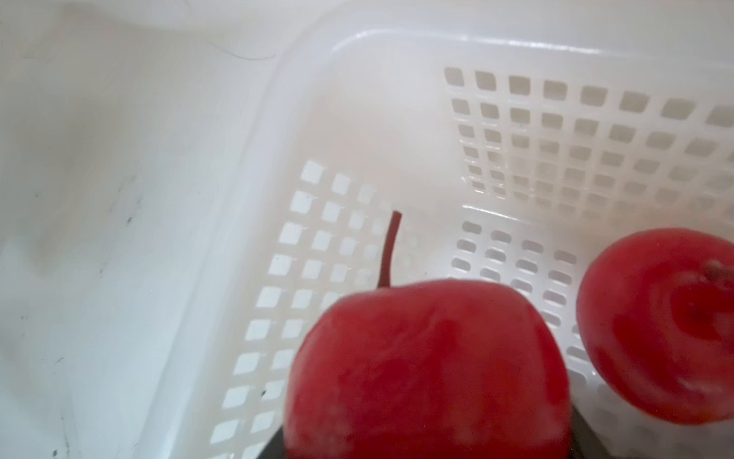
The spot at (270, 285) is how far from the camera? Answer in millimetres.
The depth is 131 millimetres.
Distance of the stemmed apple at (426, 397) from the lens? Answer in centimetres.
About 6.3 centimetres from the camera.
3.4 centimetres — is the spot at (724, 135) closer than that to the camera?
no
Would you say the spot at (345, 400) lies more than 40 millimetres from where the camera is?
yes
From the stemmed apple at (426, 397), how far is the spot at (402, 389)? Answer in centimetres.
It comes to 0.4 centimetres.
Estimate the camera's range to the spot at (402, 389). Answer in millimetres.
Estimated at 64 millimetres.
